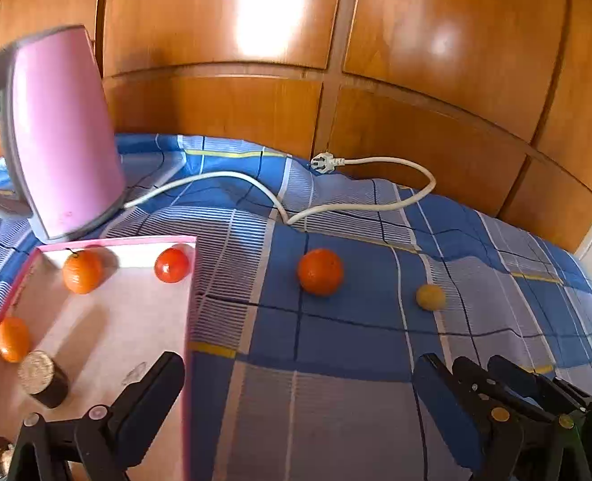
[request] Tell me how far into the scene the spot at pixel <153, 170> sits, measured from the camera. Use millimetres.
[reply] 372 millimetres.
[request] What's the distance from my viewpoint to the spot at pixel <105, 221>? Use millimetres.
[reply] About 264 millimetres from the camera.
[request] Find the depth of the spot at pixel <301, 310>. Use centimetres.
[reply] That's 21.9 centimetres.
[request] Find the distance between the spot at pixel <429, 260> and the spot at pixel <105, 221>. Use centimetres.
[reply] They're about 37.9 centimetres apart.
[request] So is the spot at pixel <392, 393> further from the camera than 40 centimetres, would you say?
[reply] nope
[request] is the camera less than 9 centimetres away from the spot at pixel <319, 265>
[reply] nope
